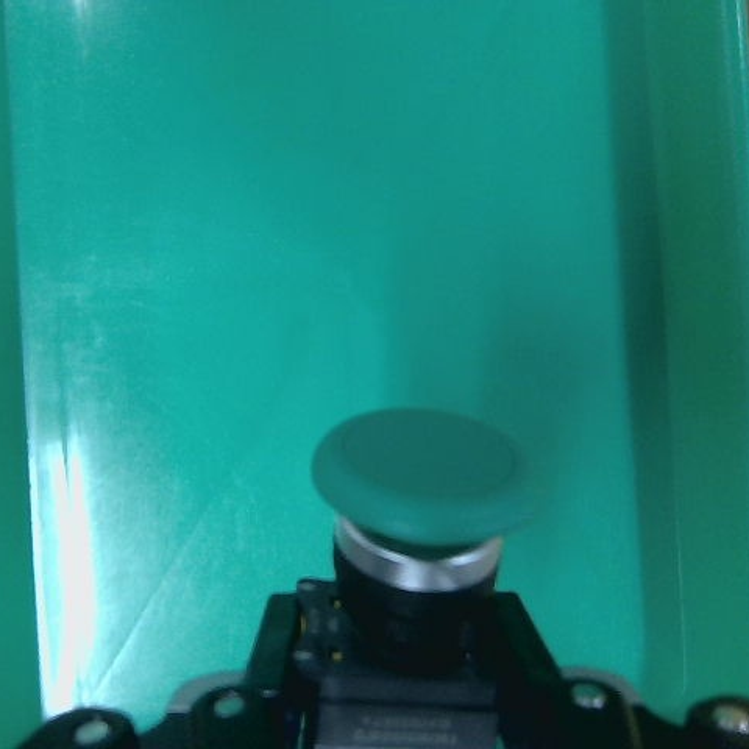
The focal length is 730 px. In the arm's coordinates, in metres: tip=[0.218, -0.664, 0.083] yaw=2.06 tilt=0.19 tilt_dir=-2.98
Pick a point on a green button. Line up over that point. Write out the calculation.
Green button: at (422, 476)
Spot straight below the gripper: (360, 567)
Gap right in the picture ≈ 0.003 m
Gap up in the picture ≈ 0.037 m
Picture right, in the arm's axes = (cos(yaw), sin(yaw)) = (cos(2.06), sin(2.06)) = (-0.470, 0.883)
Picture up, in the arm's axes = (-sin(yaw), cos(yaw)) = (-0.883, -0.470)
Move = gap right * picture right + gap up * picture up = 0.003 * (-0.470, 0.883) + 0.037 * (-0.883, -0.470) = (-0.034, -0.015) m
New position = tip + move = (0.218, -0.664) + (-0.034, -0.015) = (0.184, -0.679) m
Distance to move = sqrt((-0.034)^2 + (-0.015)^2) = 0.037 m
Lined up before the move (within 0.02 m)? 0.037 >= 0.02, so no
